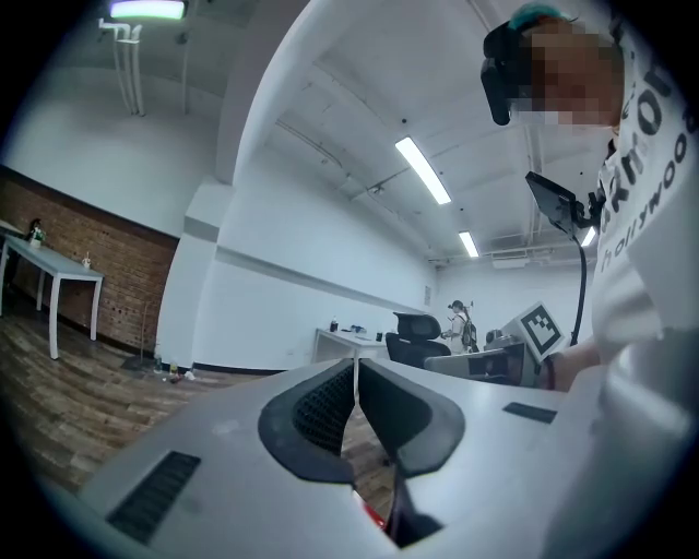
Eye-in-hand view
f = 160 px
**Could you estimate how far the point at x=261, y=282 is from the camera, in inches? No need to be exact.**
Maybe 78 in.

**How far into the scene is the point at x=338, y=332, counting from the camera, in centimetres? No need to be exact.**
Its depth is about 247 cm.

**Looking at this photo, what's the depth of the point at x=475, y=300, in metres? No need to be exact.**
Somewhere near 4.14 m.

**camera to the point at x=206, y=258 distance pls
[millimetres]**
1430 mm from the camera.

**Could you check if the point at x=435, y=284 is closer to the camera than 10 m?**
Yes

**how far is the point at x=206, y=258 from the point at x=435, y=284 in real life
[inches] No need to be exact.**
approx 224 in

